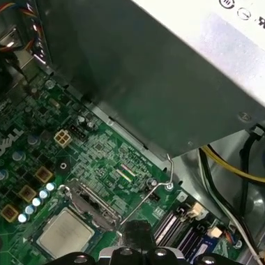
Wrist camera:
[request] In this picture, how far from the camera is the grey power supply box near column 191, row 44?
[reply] Roughly 10.1 cm
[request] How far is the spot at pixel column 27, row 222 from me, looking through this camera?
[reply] Roughly 20.8 cm
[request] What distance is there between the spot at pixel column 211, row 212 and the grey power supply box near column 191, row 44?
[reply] Roughly 15.5 cm
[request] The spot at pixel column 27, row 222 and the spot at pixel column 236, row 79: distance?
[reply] Roughly 18.2 cm
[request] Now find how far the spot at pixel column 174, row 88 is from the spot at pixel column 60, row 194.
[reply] Roughly 13.3 cm
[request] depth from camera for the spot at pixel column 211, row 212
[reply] Roughly 21.8 cm
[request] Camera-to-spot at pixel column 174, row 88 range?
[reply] Roughly 13.3 cm
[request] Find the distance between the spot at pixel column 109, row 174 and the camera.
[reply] Roughly 22.7 cm
